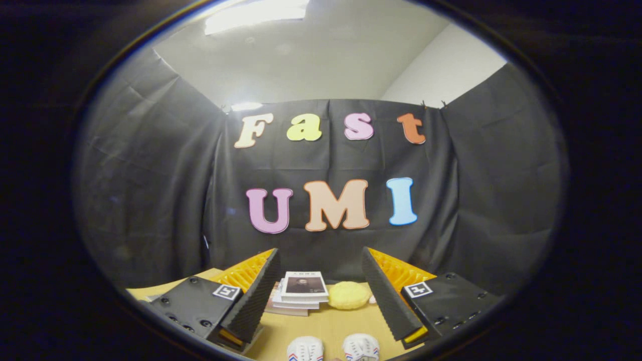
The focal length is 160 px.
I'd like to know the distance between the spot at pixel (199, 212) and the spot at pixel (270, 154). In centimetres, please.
66 centimetres
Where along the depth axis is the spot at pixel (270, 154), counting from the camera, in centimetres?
105 centimetres
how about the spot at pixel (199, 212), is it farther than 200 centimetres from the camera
No
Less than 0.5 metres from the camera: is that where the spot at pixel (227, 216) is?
No
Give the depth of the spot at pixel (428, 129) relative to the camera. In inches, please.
39 inches
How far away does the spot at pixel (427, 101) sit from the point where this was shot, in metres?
1.09 metres
